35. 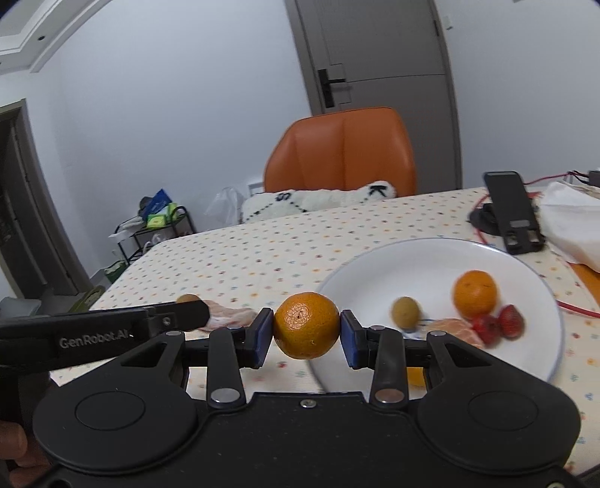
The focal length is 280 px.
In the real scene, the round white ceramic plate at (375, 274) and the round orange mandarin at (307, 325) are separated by 162 mm, point to point.
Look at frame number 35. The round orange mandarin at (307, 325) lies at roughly 122 mm from the camera.
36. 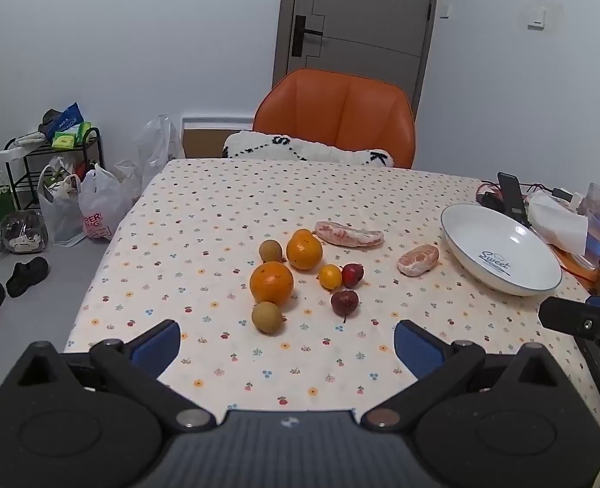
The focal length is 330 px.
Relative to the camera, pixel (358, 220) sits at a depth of 468 mm.
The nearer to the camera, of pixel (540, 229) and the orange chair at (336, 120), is pixel (540, 229).
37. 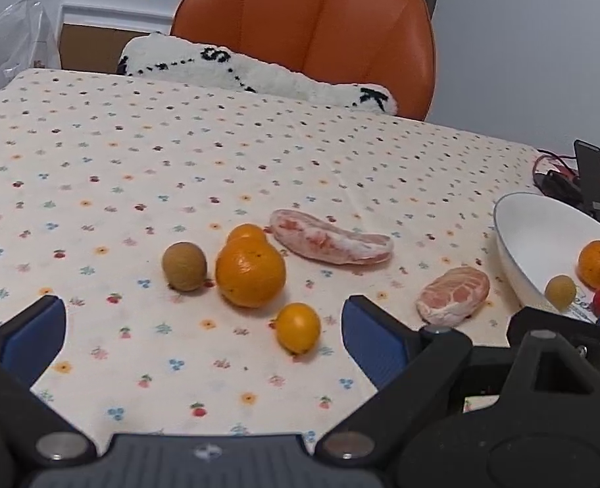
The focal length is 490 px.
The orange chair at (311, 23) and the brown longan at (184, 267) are 727 mm apart.
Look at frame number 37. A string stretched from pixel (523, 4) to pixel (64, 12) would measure 1544 mm.
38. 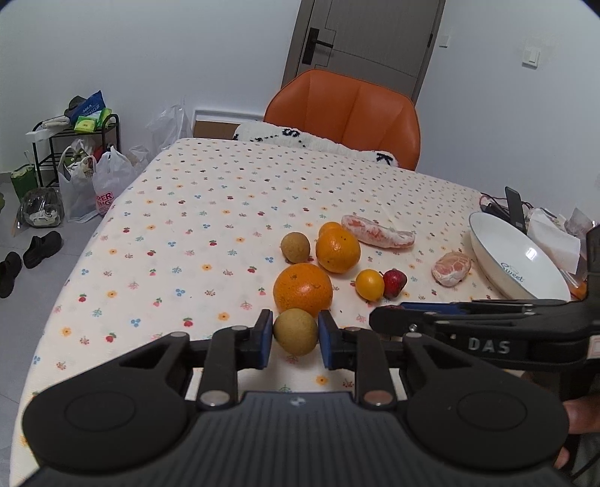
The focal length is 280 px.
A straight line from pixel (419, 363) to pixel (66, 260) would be 1524 mm long.
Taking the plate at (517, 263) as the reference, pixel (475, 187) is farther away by 795 mm.
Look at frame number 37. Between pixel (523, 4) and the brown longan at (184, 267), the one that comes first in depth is the brown longan at (184, 267).
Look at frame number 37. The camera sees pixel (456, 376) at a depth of 90 mm.
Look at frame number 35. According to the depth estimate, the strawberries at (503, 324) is 172 mm from the camera.
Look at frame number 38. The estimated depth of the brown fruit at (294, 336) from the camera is 142 mm.
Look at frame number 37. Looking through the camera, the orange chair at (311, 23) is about 851 mm away.
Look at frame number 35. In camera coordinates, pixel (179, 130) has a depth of 1622 mm.
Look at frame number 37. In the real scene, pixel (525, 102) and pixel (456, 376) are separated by 1455 mm, point to point.
